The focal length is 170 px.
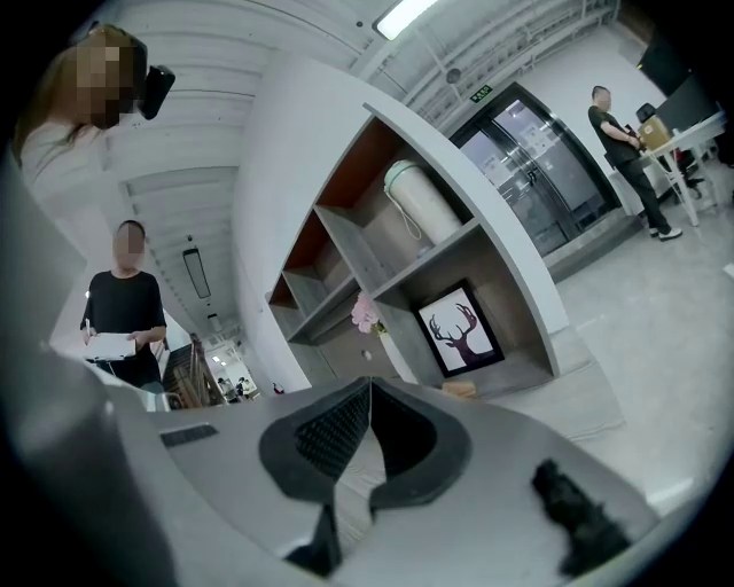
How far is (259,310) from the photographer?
1.686m

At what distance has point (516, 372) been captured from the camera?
0.253 m

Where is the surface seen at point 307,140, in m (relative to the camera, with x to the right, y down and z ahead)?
(-0.251, -0.601, 0.527)

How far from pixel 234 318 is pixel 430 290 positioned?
5.047 metres

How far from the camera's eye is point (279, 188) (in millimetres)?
752

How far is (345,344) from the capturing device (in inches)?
27.85

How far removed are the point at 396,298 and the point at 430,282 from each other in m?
0.093

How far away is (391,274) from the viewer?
1.491 feet

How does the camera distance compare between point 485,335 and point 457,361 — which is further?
point 457,361

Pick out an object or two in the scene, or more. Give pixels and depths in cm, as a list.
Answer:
- pale jug (419, 201): 29.7 cm

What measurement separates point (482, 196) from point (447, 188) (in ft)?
0.235

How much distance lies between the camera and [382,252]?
0.468 m

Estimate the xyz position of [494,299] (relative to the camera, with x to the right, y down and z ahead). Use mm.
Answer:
(264, 14, 327)

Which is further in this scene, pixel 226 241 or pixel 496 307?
pixel 226 241

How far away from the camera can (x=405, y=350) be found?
0.360 meters

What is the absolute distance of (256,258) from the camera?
1282mm

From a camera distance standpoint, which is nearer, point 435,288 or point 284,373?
point 435,288
